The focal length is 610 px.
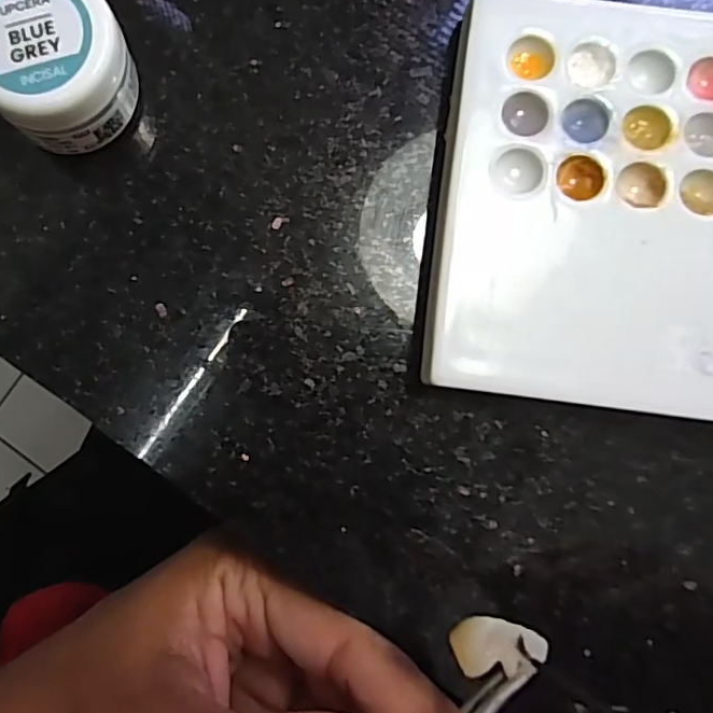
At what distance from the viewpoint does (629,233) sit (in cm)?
14.9

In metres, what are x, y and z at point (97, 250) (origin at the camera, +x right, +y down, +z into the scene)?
(-0.065, -0.026, 0.140)

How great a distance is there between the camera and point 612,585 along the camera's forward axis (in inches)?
6.20

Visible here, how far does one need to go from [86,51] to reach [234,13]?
48 mm

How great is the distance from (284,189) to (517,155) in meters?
0.054

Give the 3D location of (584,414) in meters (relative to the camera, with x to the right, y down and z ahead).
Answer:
(0.051, 0.013, 0.157)

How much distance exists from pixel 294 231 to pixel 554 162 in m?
0.061

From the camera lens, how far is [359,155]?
0.495 ft

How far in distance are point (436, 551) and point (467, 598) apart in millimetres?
12

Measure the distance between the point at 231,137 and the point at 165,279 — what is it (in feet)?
0.129

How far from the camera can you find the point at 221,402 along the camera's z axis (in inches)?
5.72

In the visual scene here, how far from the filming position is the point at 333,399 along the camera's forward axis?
14.9cm

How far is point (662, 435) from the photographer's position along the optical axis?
0.159m

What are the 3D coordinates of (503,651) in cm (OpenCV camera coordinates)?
(2.5, 5.4, 12.5)

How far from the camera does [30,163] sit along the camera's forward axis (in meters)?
0.137

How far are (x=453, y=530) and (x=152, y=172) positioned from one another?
0.113 metres

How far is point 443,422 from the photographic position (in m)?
0.153

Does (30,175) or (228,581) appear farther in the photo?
(228,581)

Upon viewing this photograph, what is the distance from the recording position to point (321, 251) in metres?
0.149
